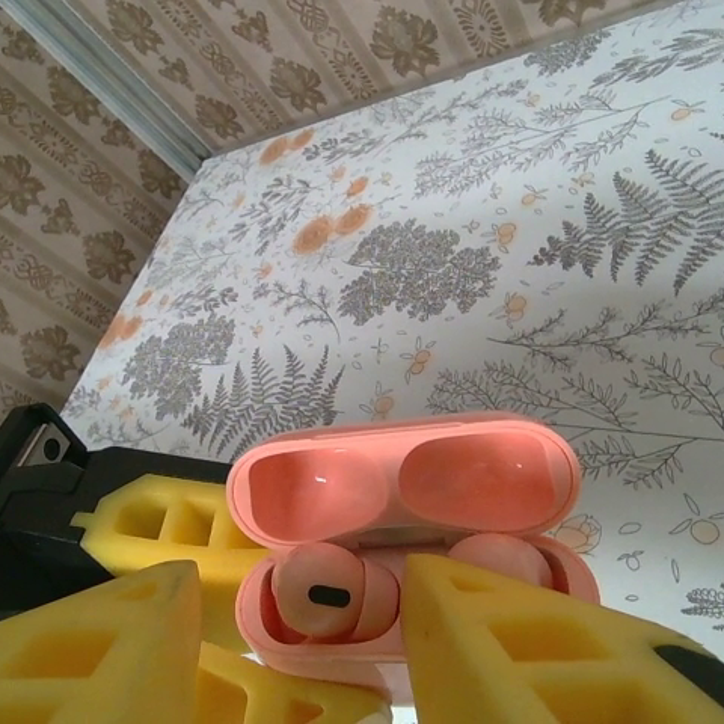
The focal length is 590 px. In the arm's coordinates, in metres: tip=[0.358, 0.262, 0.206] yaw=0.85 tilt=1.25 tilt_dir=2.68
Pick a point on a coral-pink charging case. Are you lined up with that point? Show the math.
Coral-pink charging case: at (385, 490)
Where the gripper would land if it went straight down: (311, 589)
Error right in the picture ≈ 0.012 m
Error up in the picture ≈ 0.015 m
Picture right, in the arm's axes = (cos(yaw), sin(yaw)) = (cos(0.85), sin(0.85)) = (0.660, 0.751)
Picture up, in the arm's axes = (-sin(yaw), cos(yaw)) = (-0.751, 0.660)
Move = error right · picture right + error up · picture up = 0.012 · (0.660, 0.751) + 0.015 · (-0.751, 0.660) = (-0.003, 0.019) m
Target = tip + move = (0.358, 0.262) + (-0.003, 0.019) = (0.355, 0.281) m
Length of the move = √((-0.003)² + 0.019²) = 0.019 m
Lined up (within 0.02 m)? 0.019 < 0.02, so yes
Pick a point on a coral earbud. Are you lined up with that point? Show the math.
Coral earbud: at (334, 596)
Where the gripper would land if it went straight down: (311, 589)
Error right in the picture ≈ 0.002 m
Error up in the picture ≈ -0.001 m
Picture right, in the arm's axes = (cos(yaw), sin(yaw)) = (cos(0.85), sin(0.85)) = (0.660, 0.751)
Picture up, in the arm's axes = (-sin(yaw), cos(yaw)) = (-0.751, 0.660)
Move = error right · picture right + error up · picture up = 0.002 · (0.660, 0.751) + (-0.001) · (-0.751, 0.660) = (0.002, 0.001) m
Target = tip + move = (0.358, 0.262) + (0.002, 0.001) = (0.360, 0.263) m
Length of the move = √(0.002² + 0.001²) = 0.002 m
Lined up (within 0.02 m)? 0.002 < 0.02, so yes
